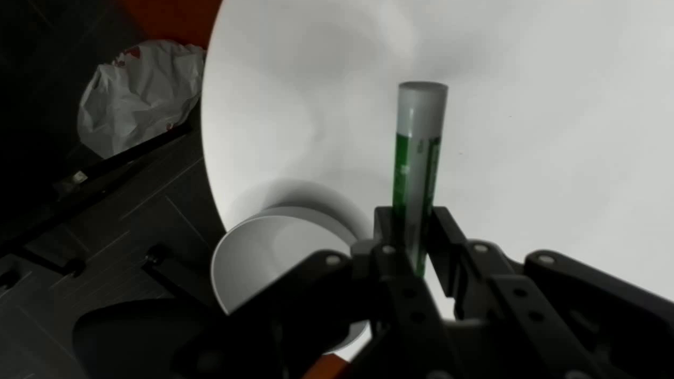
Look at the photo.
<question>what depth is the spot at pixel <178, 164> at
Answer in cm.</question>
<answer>134.7</answer>
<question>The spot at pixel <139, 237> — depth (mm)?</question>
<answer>1513</answer>
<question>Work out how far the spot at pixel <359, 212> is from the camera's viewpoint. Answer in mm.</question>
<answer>418</answer>
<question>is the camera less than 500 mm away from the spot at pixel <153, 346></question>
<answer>No</answer>
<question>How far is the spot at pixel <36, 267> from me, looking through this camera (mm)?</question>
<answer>1696</answer>
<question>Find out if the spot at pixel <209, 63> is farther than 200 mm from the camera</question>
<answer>Yes</answer>
